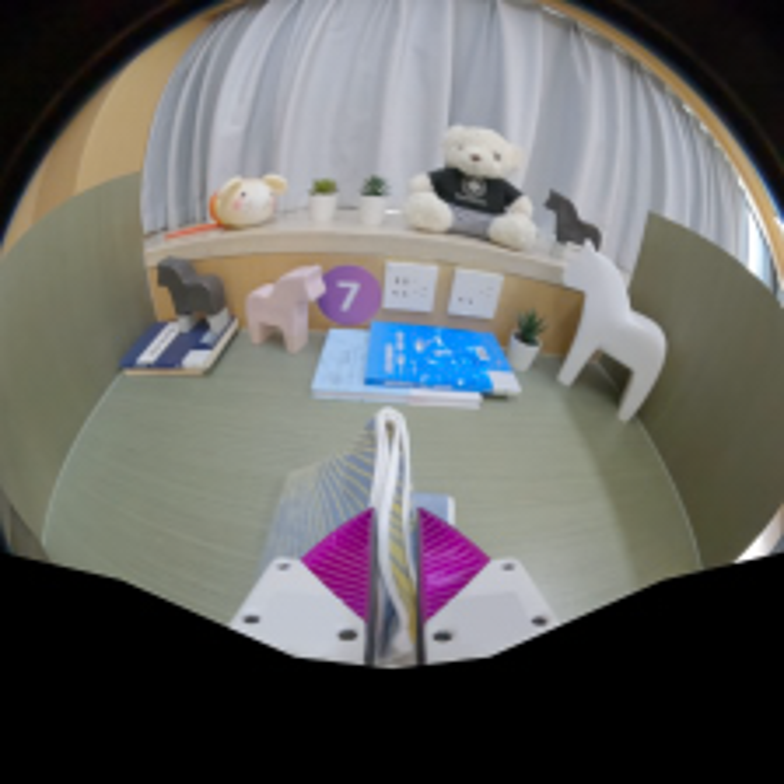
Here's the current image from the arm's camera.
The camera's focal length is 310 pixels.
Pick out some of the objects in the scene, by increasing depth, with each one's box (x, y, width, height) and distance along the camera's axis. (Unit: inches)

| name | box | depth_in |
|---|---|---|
| light blue book | [410, 494, 45, 31] | 11.9 |
| white horse figurine | [560, 242, 105, 178] | 16.1 |
| black horse figurine | [158, 256, 70, 76] | 17.2 |
| white plush toy | [164, 175, 123, 63] | 17.3 |
| blue book | [119, 318, 119, 56] | 17.6 |
| pink horse figurine | [245, 266, 81, 88] | 18.1 |
| white plush toy | [402, 126, 134, 122] | 18.4 |
| light blue book | [312, 329, 168, 81] | 18.6 |
| small potted plant | [360, 175, 28, 49] | 19.1 |
| black horse figurine | [546, 189, 56, 63] | 19.1 |
| blue book | [364, 322, 158, 74] | 19.2 |
| white wall socket | [382, 259, 56, 53] | 20.2 |
| small potted plant | [508, 308, 38, 63] | 20.2 |
| white wall socket | [448, 270, 56, 48] | 20.4 |
| small potted plant | [308, 178, 28, 46] | 20.6 |

